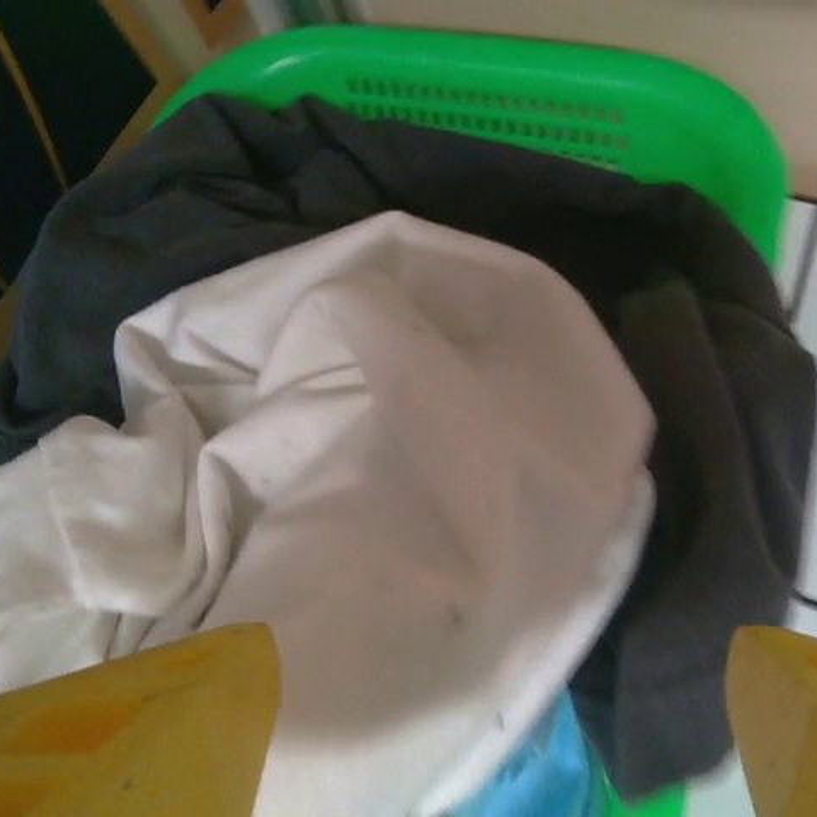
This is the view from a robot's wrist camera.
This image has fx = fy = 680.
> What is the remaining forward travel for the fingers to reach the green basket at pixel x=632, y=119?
22.7 centimetres
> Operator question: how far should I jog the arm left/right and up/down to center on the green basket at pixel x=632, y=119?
5.4 centimetres to the right and 5.8 centimetres up
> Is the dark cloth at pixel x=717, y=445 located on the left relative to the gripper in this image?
no
